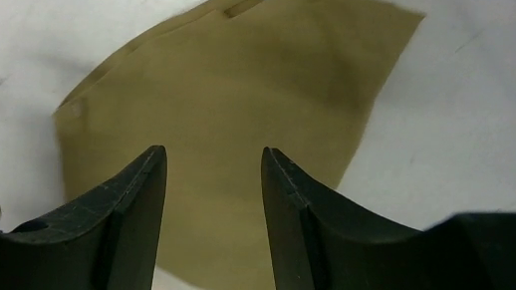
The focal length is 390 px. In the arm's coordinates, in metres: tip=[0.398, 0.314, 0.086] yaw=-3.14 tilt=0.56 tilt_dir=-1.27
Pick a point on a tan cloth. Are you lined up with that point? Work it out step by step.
Tan cloth: at (236, 112)
Spot straight below the gripper: (233, 88)
Gap right in the picture: about 0.002 m
Gap up in the picture: about -0.014 m
Picture right, in the arm's axes = (cos(yaw), sin(yaw)) = (cos(-3.14), sin(-3.14)) = (-1.000, -0.002)
Picture up, in the arm's axes = (-sin(yaw), cos(yaw)) = (0.002, -1.000)
Move = gap right * picture right + gap up * picture up = 0.002 * (-1.000, -0.002) + (-0.014) * (0.002, -1.000) = (-0.002, 0.014) m
Goal = tip + move = (0.398, 0.314) + (-0.002, 0.014) = (0.396, 0.328) m
Distance to move = sqrt((-0.002)^2 + 0.014^2) = 0.014 m
Lined up (within 0.02 m)? 0.014 < 0.02, so yes
